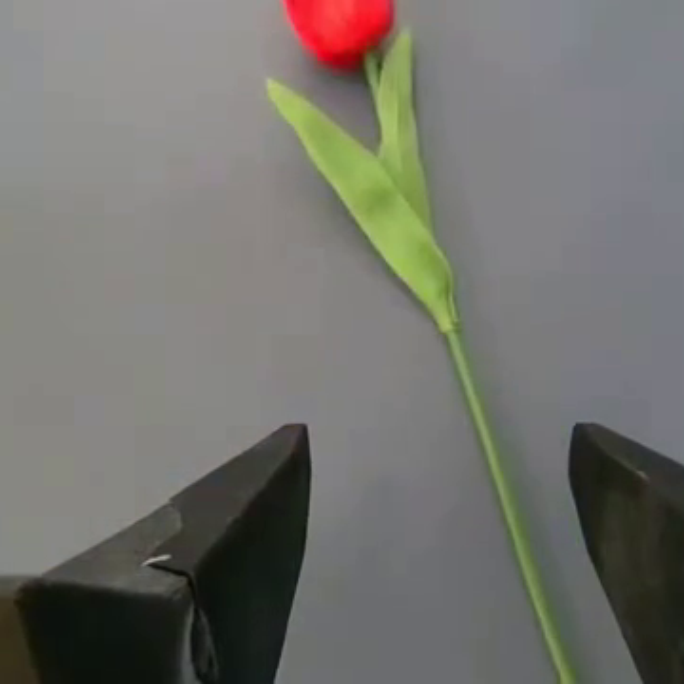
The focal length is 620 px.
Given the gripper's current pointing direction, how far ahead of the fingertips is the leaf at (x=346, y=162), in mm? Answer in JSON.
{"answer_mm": 111}
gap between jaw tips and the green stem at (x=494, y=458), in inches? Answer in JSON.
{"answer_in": 3.2}
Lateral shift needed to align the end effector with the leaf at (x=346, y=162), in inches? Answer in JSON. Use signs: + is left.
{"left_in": 0.9}
